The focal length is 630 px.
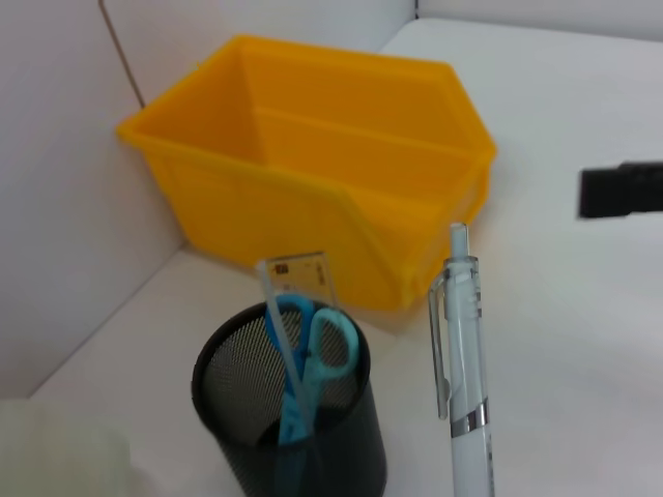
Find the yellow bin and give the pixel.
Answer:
(311, 176)

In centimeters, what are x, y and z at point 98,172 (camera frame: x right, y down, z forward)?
(-15.1, -5.3, 42.6)

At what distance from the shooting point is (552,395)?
0.372m

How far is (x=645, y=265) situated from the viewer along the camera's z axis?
42.6 centimetres

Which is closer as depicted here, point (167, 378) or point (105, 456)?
point (105, 456)

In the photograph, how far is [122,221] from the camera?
45.6 centimetres

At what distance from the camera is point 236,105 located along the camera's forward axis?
0.506 m

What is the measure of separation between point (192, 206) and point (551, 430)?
278mm

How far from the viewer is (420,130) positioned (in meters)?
0.453

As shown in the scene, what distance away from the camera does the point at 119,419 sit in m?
0.409

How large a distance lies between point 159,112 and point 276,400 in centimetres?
21.8

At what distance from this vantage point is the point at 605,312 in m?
0.406

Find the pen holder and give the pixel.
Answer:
[300,439]

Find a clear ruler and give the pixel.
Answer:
[295,281]

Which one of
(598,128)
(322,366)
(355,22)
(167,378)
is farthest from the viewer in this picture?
(355,22)

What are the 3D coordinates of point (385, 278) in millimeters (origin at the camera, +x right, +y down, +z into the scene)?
(37, 16, 376)

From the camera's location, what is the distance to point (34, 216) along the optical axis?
0.394 meters

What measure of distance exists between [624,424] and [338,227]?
0.633ft

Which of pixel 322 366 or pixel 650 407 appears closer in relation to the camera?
pixel 322 366

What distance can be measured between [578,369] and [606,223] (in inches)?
5.17
